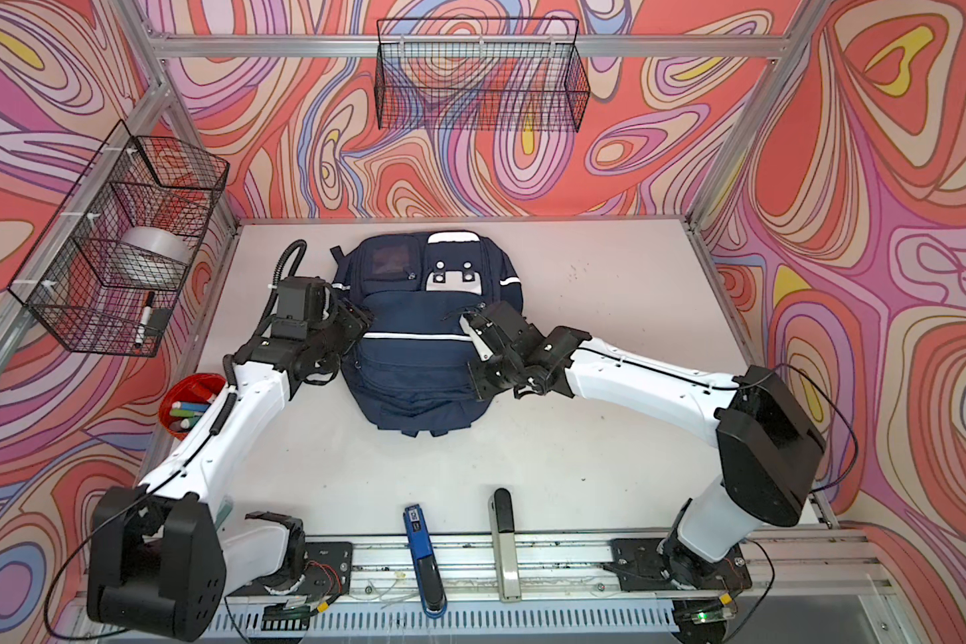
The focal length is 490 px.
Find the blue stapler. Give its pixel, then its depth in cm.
(419, 544), 74.0 cm
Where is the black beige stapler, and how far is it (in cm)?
(501, 501), 76.2 cm
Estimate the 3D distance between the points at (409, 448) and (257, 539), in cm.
34.1
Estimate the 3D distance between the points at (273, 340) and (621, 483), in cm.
63.2
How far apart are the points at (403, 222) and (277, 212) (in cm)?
32.9
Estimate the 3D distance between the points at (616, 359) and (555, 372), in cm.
7.7
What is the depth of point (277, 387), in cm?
55.6
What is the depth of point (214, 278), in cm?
117.9
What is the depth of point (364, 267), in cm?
102.6
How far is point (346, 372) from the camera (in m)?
0.900
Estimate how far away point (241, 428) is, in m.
0.493
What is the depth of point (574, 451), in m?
0.876
